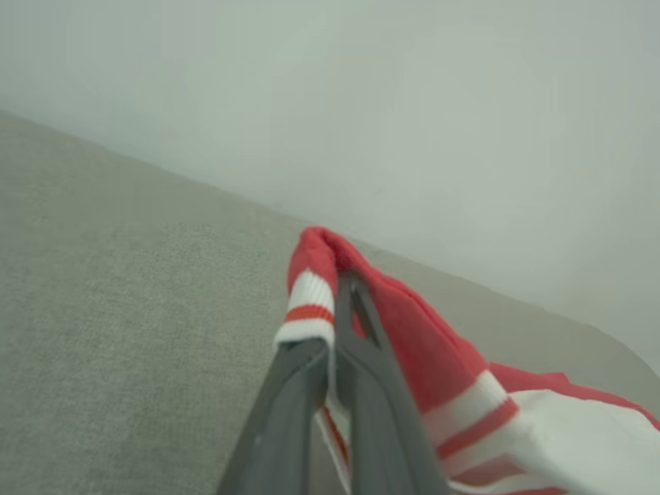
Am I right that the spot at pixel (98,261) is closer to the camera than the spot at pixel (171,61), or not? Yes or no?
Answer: yes
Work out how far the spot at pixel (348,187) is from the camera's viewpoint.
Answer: around 596 millimeters
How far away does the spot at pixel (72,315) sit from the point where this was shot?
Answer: around 203 millimeters
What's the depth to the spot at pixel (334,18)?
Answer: around 484 millimeters
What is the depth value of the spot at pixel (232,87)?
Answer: around 504 millimeters
